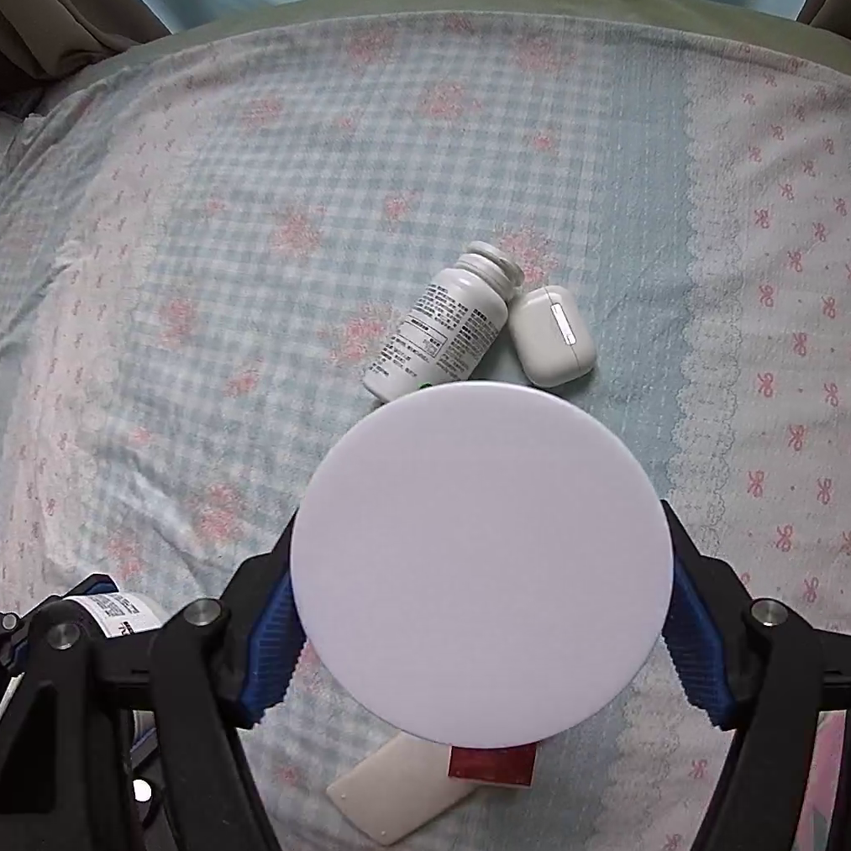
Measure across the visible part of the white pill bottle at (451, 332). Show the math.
True span ~ 4.7 cm
Opposite edges: (414, 305), (482, 355)
Span in pixels = sqrt((482 - 414)**2 + (355 - 305)**2) = 84 px
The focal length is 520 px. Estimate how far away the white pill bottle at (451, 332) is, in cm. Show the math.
Distance = focal length * true span / span in pixels = 520 * 4.7 / 84 = 29.1 cm
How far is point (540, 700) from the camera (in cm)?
7.7
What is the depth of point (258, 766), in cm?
25.4
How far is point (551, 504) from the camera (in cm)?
8.3
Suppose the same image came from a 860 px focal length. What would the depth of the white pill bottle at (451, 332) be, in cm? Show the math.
Distance = focal length * true span / span in pixels = 860 * 4.7 / 84 = 48.1 cm
